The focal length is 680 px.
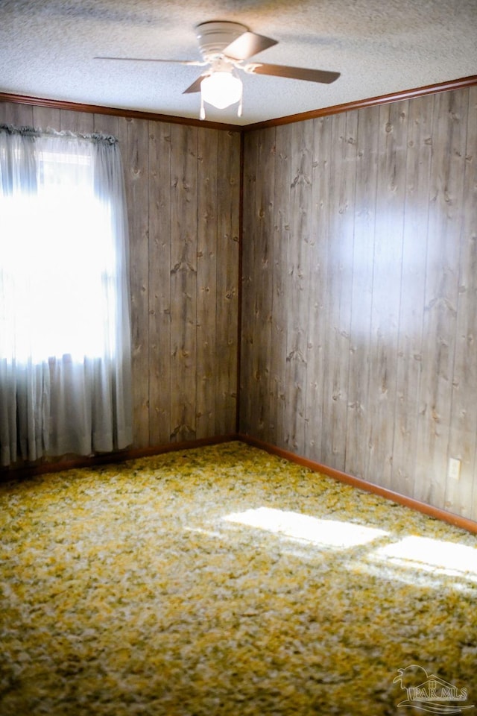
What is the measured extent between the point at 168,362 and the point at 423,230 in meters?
2.18

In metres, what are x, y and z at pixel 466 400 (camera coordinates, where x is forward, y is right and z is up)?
(3.88, 1.29, -0.24)

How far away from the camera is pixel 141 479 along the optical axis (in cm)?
472

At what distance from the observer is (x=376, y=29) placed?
2883mm

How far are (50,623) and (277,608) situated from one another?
0.99 meters

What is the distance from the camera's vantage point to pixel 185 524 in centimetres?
397

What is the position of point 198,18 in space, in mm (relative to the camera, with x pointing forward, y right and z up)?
(2803, -164, 1392)

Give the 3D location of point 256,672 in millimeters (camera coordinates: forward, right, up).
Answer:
(2613, 67, -1201)

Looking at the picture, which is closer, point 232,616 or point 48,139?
point 232,616

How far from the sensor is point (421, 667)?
8.70ft

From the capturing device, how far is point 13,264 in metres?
4.39

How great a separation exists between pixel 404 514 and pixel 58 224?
289 centimetres

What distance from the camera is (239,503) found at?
4.31 meters

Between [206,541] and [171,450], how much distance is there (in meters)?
1.67

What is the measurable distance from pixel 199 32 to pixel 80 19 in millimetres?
502

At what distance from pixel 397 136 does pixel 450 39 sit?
3.82 ft

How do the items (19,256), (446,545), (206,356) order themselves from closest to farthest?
(446,545), (19,256), (206,356)

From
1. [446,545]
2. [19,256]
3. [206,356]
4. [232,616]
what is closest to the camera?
[232,616]

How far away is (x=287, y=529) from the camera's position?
392 centimetres

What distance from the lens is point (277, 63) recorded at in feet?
11.4

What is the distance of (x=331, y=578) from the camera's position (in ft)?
11.0

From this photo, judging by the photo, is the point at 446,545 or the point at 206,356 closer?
the point at 446,545
